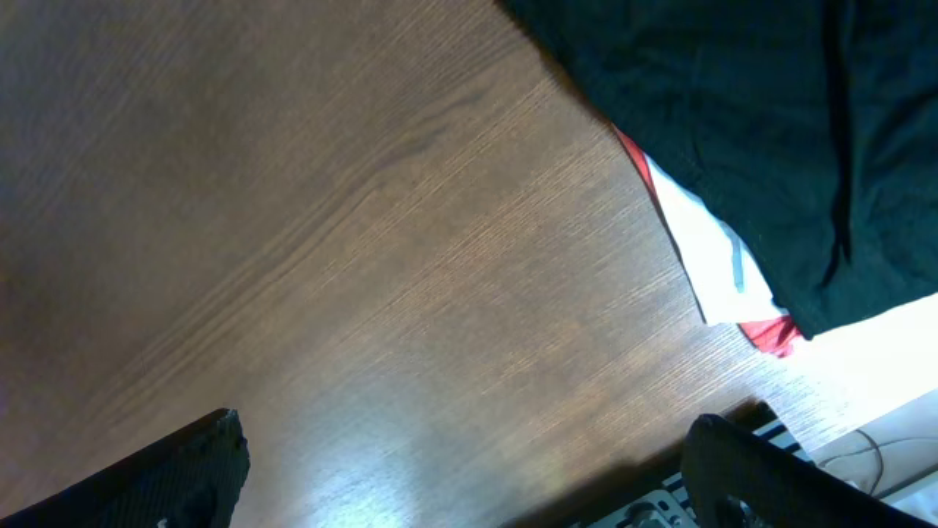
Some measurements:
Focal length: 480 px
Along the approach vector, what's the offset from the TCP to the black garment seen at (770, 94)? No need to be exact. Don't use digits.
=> two hundred thirty-five millimetres
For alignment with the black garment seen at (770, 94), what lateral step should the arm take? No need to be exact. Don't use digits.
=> right one hundred eighty-six millimetres
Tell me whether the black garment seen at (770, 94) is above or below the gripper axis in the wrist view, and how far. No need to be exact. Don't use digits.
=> up forty-five millimetres
